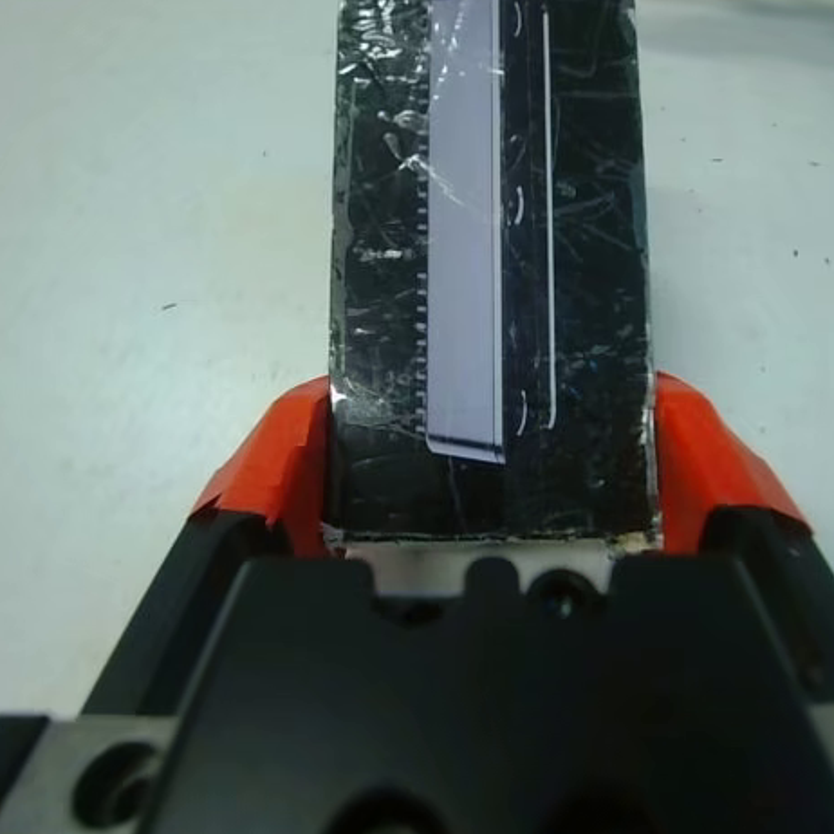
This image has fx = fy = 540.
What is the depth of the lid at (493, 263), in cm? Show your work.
True size: about 6.1 cm
Edges: (333, 263), (645, 263)
Size in pixels = 645 - 333 = 312 px
Depth = focal length * true size / size in pixels = 540 * 6.1 / 312 = 10.6 cm
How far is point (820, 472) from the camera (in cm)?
13.3
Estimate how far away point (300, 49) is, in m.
0.200
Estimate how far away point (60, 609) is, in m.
0.104
